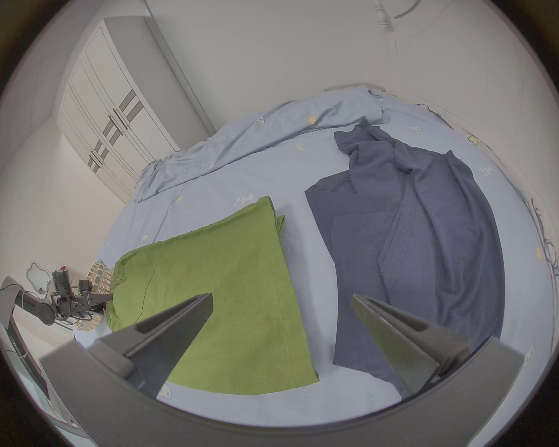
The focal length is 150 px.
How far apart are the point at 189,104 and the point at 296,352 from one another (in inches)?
71.46

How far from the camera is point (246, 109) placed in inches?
46.97

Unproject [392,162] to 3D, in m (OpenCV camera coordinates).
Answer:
(0.213, -0.116, 0.229)

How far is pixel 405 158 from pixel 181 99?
5.530 ft

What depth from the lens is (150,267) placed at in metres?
0.26

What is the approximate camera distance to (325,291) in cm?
17.2

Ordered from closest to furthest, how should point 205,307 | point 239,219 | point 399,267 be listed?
point 205,307 < point 399,267 < point 239,219

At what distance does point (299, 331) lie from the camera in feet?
0.45

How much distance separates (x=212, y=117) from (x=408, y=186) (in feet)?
5.57

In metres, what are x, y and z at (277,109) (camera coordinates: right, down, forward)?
(-0.007, -0.463, 0.520)

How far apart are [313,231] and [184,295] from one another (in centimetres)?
22.8

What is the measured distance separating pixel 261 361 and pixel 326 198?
24.8cm

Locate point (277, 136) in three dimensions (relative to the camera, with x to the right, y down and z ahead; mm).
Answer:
(-7, -290, 459)

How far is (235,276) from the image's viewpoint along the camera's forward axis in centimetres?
19.2

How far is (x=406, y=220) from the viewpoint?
173mm

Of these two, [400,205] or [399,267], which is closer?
[399,267]

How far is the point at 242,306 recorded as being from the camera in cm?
16.8

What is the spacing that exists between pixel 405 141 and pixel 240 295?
0.49 m

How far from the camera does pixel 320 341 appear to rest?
5.43 inches

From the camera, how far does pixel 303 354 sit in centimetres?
12.0

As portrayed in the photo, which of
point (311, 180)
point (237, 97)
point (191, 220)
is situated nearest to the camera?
point (311, 180)

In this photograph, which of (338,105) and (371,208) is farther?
(338,105)
